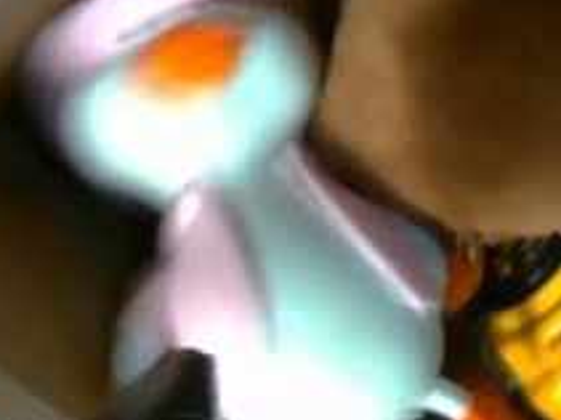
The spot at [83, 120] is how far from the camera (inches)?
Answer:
6.9
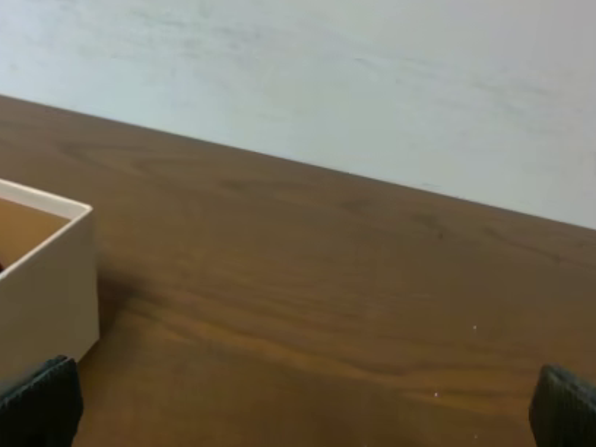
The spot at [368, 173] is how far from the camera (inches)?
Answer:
24.3
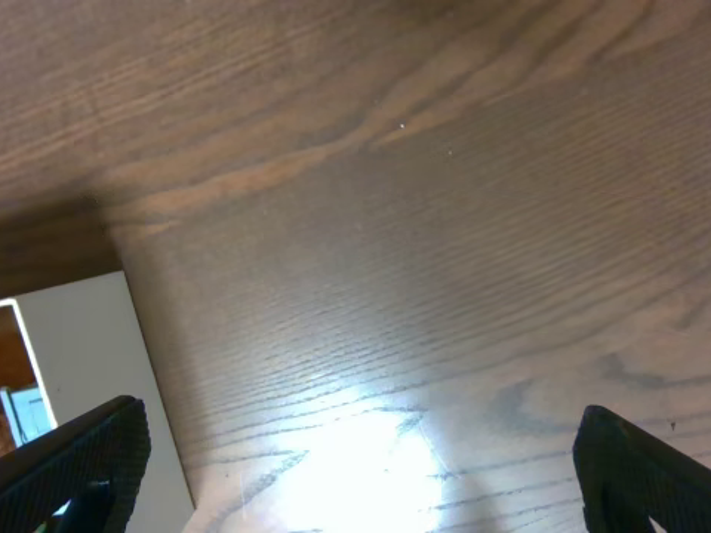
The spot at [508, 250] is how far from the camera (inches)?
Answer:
12.4
